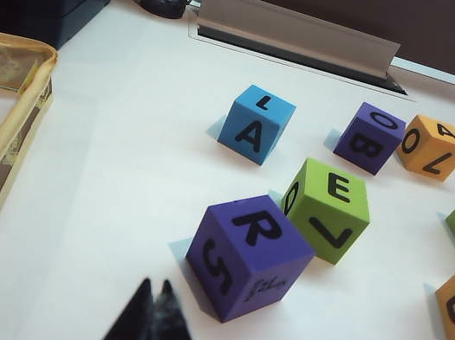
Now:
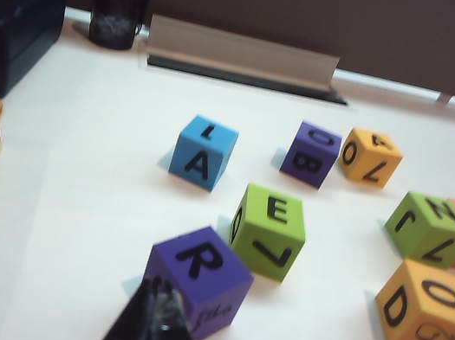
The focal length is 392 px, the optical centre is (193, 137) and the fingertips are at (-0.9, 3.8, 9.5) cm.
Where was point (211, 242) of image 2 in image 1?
[269, 212]
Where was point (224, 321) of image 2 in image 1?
[275, 296]
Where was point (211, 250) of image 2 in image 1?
[269, 219]
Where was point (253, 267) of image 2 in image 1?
[311, 243]
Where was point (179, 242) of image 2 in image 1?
[236, 207]
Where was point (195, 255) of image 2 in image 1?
[252, 222]
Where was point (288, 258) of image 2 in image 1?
[346, 239]
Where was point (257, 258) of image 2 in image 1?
[314, 235]
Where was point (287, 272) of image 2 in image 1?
[342, 255]
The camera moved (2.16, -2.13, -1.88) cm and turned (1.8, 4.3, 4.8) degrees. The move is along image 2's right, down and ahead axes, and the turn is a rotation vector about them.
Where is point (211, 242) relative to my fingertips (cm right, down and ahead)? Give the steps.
Match in image 1: (269, 212)
Lens distortion: small
With the camera's turn undone = (269, 212) rotated by (-1.8, -4.3, -4.8) degrees = (246, 218)
Parallax in x = 246 − 211 = 35 px
Pixels from centre = 246 − 193 = 53 px
Depth = (focal length × move right − pixels from centre × move ahead) ÷ parallax = (392 × 2.16 − 53 × (-1.88)) ÷ 35 = (846.72 − (-99.64)) ÷ 35 = 946.36 ÷ 35 = 27.0 cm
Right of the camera = (x − centre x) × depth ÷ focal length = (211 − 193) × 27.0 ÷ 392 = 1.2 cm
Down from the camera = (y − centre y) × depth ÷ focal length = (242 − 137) × 27.0 ÷ 392 = 7.2 cm
From the fingertips = (right, down, depth) − fingertips = (1.2, 7.2, 27.0) − (-0.9, 3.8, 9.5) = (2.1, 3.4, 17.5) cm
Would the fingertips close on that exact spot? no
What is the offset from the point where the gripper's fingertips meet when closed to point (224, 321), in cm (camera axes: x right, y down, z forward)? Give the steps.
Match in image 1: (275, 296)
Lens distortion: small
With the camera's turn undone = (275, 296) rotated by (-1.8, -4.3, -4.8) degrees = (259, 302)
Parallax in x = 259 − 224 = 35 px
Pixels from centre = 259 − 193 = 66 px
Depth = (focal length × move right − pixels from centre × move ahead) ÷ parallax = (392 × 2.16 − 66 × (-1.88)) ÷ 35 = (846.72 − (-124.08)) ÷ 35 = 970.8 ÷ 35 = 27.7 cm
Right of the camera = (x − centre x) × depth ÷ focal length = (224 − 193) × 27.7 ÷ 392 = 2.2 cm
Down from the camera = (y − centre y) × depth ÷ focal length = (321 − 137) × 27.7 ÷ 392 = 13.0 cm
From the fingertips = (right, down, depth) − fingertips = (2.2, 13.0, 27.7) − (-0.9, 3.8, 9.5) = (3.1, 9.2, 18.2) cm
Would the fingertips close on that exact spot? no
